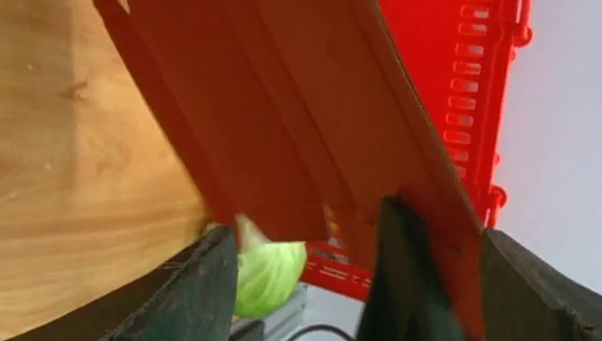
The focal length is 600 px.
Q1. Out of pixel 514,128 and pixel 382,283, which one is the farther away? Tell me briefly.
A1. Pixel 514,128 lies farther out.

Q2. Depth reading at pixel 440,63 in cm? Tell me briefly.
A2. Close to 52.9 cm.

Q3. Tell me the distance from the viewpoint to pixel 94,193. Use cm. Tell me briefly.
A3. Around 37.4 cm.

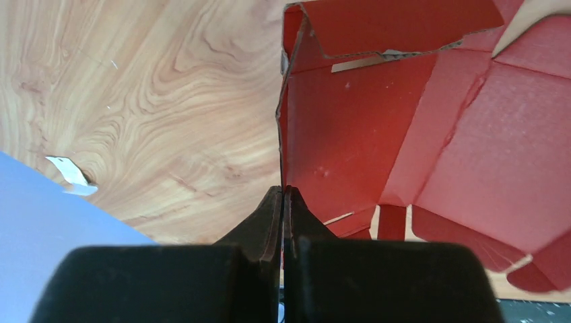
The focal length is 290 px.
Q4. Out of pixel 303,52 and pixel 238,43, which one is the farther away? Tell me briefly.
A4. Pixel 238,43 lies farther out.

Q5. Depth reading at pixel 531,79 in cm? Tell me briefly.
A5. Close to 12.8 cm.

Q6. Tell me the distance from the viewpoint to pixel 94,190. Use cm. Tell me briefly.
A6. Around 45.4 cm.

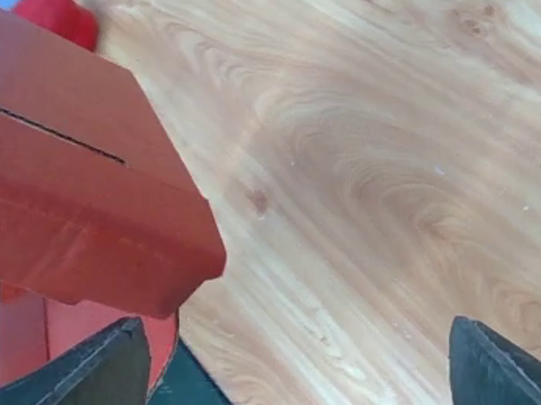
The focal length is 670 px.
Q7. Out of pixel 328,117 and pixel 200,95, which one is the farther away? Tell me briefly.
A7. Pixel 200,95 lies farther out.

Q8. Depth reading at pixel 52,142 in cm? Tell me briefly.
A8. Close to 15.0 cm.

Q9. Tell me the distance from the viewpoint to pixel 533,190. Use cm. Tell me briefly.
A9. Around 31.9 cm.

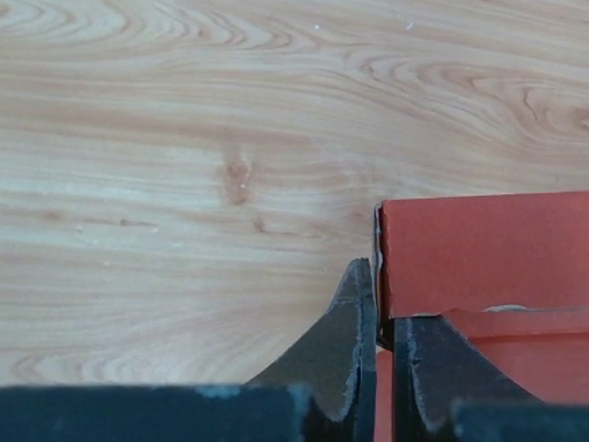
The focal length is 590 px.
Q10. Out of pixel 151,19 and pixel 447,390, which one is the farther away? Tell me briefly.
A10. Pixel 151,19 lies farther out.

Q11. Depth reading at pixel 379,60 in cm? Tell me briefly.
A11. Close to 39.1 cm.

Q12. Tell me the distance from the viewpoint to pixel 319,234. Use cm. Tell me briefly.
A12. Around 36.3 cm.

